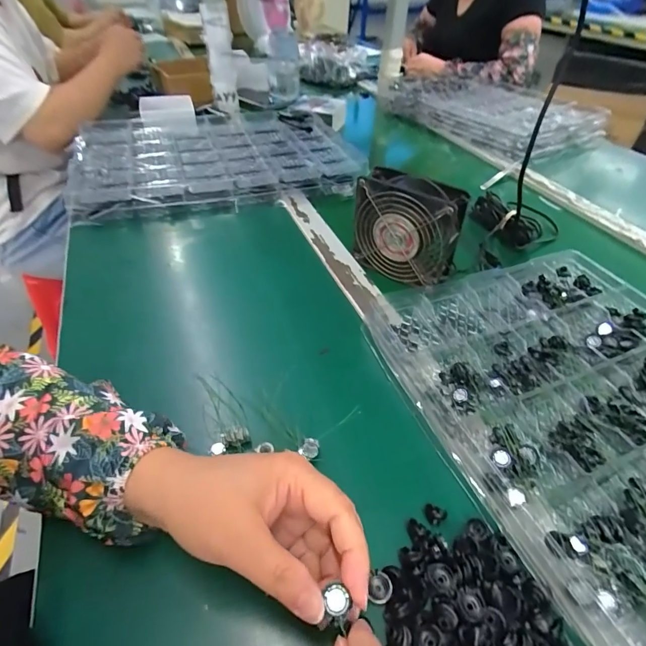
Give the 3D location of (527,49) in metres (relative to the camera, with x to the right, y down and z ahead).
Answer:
(0.620, -0.827, 1.165)

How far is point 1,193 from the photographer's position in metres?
0.857

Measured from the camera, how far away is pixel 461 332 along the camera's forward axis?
390 millimetres

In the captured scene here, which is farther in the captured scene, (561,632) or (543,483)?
(543,483)

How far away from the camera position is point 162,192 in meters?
0.573

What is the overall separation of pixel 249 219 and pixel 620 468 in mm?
522

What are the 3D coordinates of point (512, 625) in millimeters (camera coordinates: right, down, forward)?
(112, 178, 227)

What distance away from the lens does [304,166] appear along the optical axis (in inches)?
26.07

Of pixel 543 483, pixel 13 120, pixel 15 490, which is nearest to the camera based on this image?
pixel 15 490

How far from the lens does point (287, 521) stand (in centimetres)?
22.0

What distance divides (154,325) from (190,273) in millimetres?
122

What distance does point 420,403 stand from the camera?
0.349 metres

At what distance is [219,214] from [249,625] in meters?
0.509

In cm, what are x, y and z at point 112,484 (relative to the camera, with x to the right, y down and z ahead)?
(-12.0, 9.2, 21.9)

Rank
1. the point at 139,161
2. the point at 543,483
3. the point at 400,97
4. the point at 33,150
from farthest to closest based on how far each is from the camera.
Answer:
the point at 400,97 → the point at 33,150 → the point at 139,161 → the point at 543,483

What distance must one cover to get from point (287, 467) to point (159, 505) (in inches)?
2.85

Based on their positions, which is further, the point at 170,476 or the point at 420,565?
the point at 420,565

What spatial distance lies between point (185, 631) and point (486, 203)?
642 millimetres

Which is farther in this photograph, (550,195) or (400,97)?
(400,97)

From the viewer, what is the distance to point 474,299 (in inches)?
16.88

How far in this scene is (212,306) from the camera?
66.1 centimetres

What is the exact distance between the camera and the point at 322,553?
21.9 centimetres

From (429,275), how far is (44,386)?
389 millimetres
